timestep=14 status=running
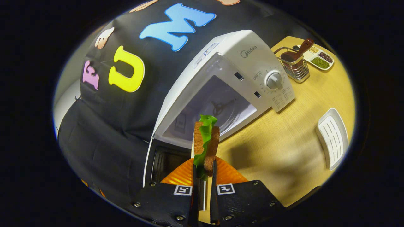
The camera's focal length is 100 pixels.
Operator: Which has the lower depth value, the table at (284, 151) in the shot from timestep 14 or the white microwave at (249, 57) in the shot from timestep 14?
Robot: the white microwave
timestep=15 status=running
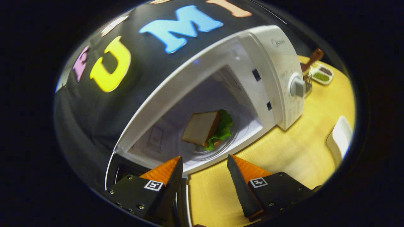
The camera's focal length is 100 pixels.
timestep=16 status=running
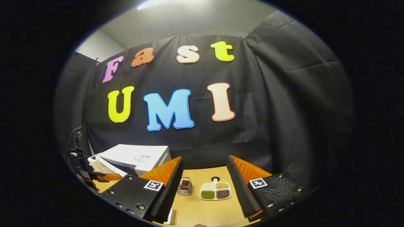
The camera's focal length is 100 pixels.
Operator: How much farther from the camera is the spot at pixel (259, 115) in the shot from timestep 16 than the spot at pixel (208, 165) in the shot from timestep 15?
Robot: 41.5 cm
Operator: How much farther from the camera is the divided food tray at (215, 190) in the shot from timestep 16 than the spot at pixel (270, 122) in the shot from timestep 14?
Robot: 13.1 cm
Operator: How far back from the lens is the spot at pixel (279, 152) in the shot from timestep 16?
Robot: 52.3 cm
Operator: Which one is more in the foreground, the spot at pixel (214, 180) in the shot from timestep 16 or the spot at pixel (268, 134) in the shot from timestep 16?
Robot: the spot at pixel (214, 180) in the shot from timestep 16
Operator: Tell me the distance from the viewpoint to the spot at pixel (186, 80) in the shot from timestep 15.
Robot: 11.7 cm
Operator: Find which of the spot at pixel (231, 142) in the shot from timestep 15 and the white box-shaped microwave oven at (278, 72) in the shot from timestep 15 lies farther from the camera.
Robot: the spot at pixel (231, 142) in the shot from timestep 15
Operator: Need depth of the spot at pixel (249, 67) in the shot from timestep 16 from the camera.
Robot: 68.6 cm
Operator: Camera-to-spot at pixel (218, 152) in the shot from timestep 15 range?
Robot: 24.8 cm
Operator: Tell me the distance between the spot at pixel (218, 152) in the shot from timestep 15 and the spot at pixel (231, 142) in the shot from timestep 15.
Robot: 4.8 cm
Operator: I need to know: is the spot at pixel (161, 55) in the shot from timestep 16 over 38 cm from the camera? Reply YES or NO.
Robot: YES
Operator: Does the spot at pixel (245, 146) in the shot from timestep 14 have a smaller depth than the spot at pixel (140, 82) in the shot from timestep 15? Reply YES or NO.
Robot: YES
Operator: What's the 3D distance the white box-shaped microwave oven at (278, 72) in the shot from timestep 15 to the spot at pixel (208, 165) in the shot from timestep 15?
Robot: 29.8 cm
